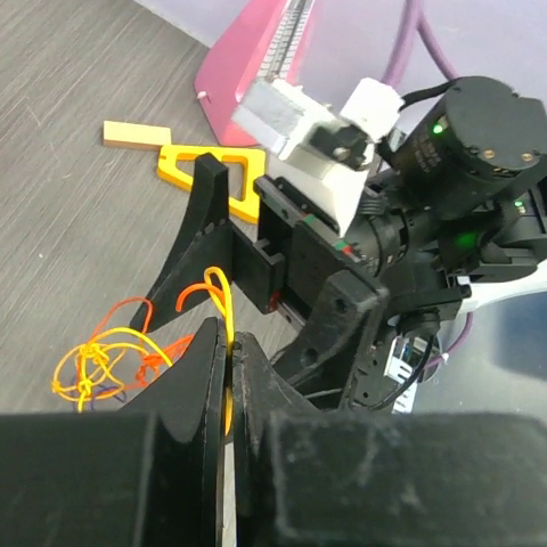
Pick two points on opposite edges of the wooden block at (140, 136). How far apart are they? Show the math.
Actual span ≈ 7.6 cm
Endpoints: (103, 132), (171, 140)
Span in pixels = √((171 - 103)² + (140 - 132)²) = 68 px
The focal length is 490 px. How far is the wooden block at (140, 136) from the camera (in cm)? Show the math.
Distance = focal length · actual span / span in pixels = 490 · 7.6 / 68 = 54.8 cm
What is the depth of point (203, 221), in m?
0.290
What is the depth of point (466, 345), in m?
0.621
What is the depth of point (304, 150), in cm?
21.3
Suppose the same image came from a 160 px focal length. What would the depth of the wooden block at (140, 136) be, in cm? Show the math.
Distance = focal length · actual span / span in pixels = 160 · 7.6 / 68 = 17.9 cm
